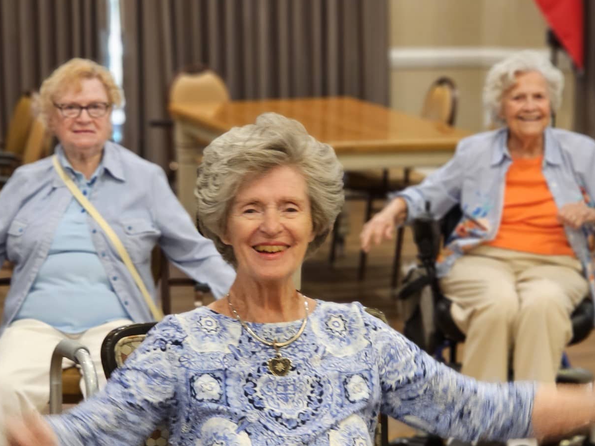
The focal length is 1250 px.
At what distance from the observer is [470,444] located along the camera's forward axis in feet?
11.3

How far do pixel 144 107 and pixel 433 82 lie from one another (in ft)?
7.17

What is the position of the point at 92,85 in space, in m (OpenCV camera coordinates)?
(-0.51, -0.34, 3.10)

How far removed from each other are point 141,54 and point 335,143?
3.75m

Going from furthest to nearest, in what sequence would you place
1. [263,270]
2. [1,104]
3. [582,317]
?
[1,104] > [582,317] > [263,270]

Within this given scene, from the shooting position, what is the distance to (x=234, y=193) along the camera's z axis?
1.91 metres

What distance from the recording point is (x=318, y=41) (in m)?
8.71

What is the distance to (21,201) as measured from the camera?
10.1 ft

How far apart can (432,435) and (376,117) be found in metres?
2.74

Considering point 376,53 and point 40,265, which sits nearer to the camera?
point 40,265

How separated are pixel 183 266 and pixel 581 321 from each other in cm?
114

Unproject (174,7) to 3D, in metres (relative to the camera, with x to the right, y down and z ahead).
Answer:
(-0.83, -1.46, 8.47)

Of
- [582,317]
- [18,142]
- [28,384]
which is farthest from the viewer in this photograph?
[18,142]

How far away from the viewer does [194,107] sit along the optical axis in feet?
22.6

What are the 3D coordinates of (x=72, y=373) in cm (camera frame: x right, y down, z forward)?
(-52, 35, 285)

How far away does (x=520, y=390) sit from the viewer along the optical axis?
73.9 inches

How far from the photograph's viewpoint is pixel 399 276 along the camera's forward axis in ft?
19.6

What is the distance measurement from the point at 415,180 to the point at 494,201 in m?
2.48

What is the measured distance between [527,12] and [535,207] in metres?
5.60

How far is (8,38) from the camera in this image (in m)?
8.14

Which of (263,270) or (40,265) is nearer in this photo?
(263,270)

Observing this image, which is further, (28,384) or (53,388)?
(28,384)

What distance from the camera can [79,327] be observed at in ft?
9.71
